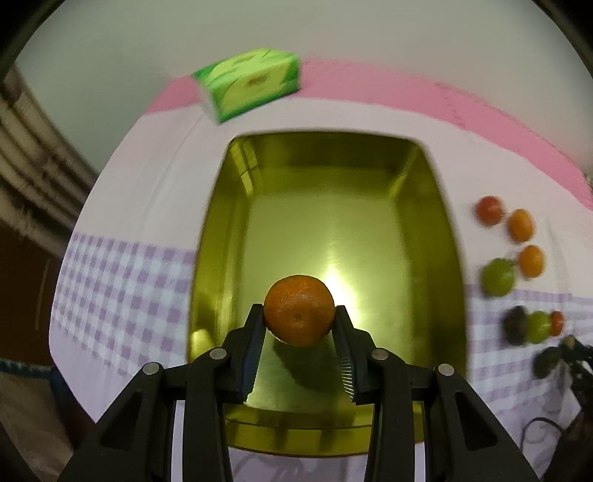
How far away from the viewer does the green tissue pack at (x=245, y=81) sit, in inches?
8.7 in.
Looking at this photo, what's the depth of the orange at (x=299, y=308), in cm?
10.1 cm.
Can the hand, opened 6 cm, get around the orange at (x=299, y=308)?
Yes.
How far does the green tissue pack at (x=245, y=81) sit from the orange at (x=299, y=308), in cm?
27.4 cm.
